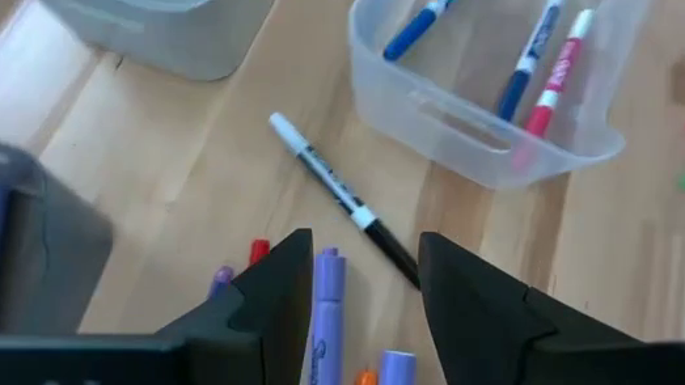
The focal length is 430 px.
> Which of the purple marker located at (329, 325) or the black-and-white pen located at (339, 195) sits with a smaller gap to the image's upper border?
The black-and-white pen.
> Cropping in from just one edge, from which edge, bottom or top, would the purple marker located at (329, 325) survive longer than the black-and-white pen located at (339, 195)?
Top.
